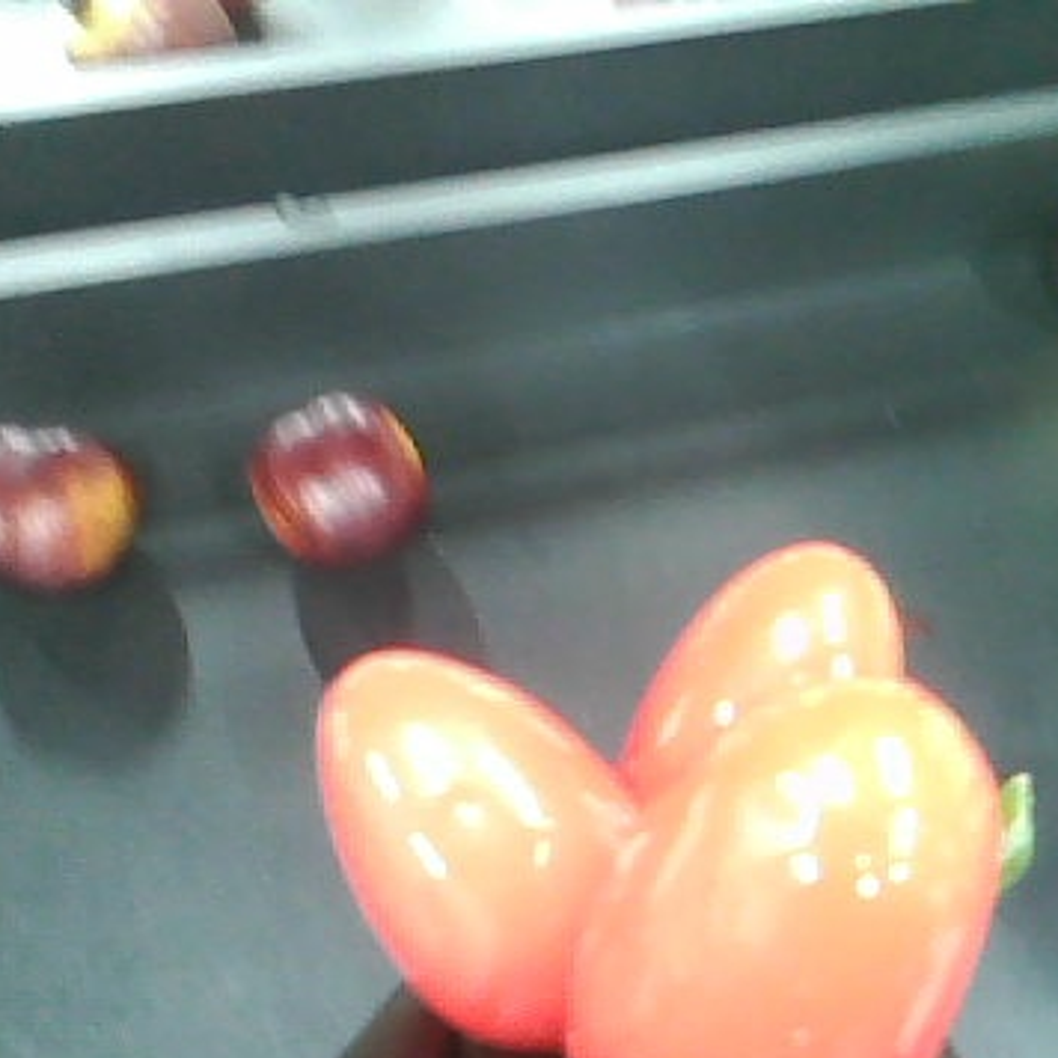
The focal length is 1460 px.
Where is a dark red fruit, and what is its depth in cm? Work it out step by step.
Position in the image: (337, 474)
Edge pixels: (266, 516), (413, 443)
Span in the image = sqrt((413 - 266)^2 + (516 - 443)^2) = 164 px
Real span ≈ 6.0 cm
Depth = focal length * real span / span in the image = 1460 * 6.0 / 164 = 53.4 cm
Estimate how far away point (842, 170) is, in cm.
65.5
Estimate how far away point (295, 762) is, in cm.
51.9
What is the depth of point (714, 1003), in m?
0.095
